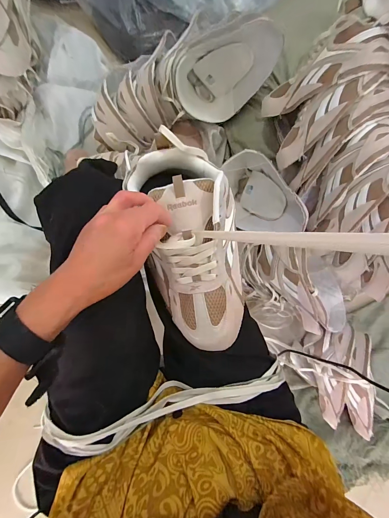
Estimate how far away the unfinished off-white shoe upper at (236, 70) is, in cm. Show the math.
Endpoints: (184, 110), (272, 22)
Real size ~ 27.7 cm
Size in the image = sqrt((272 - 184)**2 + (110 - 22)**2) = 124 px
Focal length ~ 270 px
Depth = focal length * real size / size in the image = 270 * 27.7 / 124 = 60.3 cm
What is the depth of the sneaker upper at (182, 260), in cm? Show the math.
Endpoints: (159, 128), (230, 346)
Real size ~ 27.8 cm
Size in the image = sqrt((230 - 159)**2 + (346 - 128)**2) = 229 px
Depth = focal length * real size / size in the image = 270 * 27.8 / 229 = 32.8 cm
